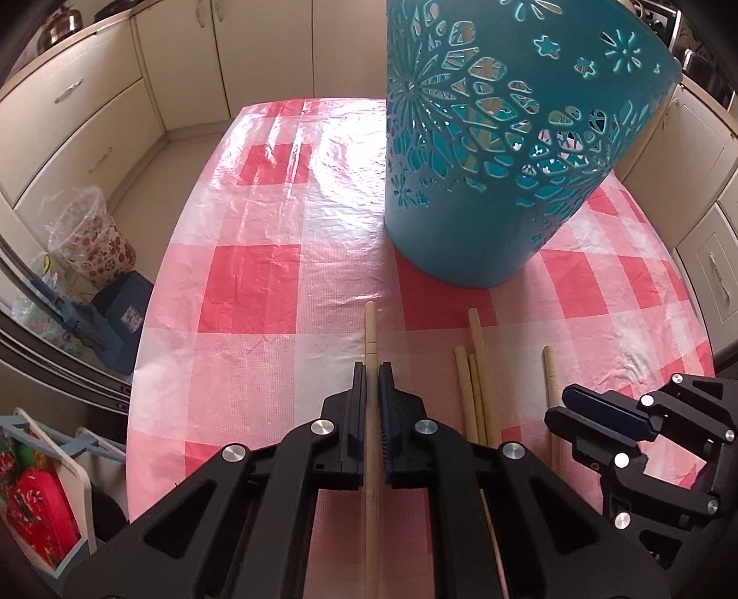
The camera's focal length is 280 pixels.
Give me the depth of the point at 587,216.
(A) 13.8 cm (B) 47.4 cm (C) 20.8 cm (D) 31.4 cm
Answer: (C)
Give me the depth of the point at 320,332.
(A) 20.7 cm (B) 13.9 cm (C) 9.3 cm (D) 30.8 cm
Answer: (B)
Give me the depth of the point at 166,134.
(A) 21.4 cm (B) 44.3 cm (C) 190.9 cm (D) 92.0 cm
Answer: (D)
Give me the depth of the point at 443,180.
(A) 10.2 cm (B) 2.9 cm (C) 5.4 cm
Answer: (A)
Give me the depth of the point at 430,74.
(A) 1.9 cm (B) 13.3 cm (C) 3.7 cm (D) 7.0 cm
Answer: (D)
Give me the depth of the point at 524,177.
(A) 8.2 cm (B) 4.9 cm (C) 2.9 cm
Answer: (A)
